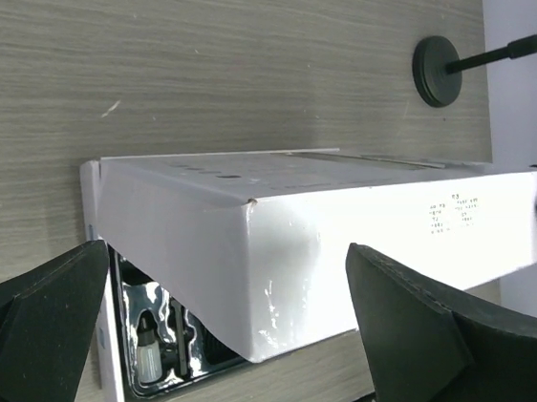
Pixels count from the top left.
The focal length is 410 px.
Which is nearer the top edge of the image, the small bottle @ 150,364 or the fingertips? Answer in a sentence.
The fingertips are nearer the top of the image than the small bottle @ 150,364.
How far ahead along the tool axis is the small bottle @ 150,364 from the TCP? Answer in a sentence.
Projected onto the approach axis, the distance from the fingertips to the small bottle @ 150,364 comes to 3.3 centimeters.
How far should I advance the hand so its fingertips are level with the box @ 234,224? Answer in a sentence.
The forward offset of the box @ 234,224 from the gripper's fingertips along the tool axis is 0.6 centimeters.
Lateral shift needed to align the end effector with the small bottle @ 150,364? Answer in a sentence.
Compared with the fingertips, the small bottle @ 150,364 sits off to the side by 6.6 centimeters to the left.
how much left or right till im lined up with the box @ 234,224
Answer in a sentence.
In the left-right direction, the box @ 234,224 is displaced from the claw by 0.4 centimeters to the right.
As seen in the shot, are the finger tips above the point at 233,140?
No.
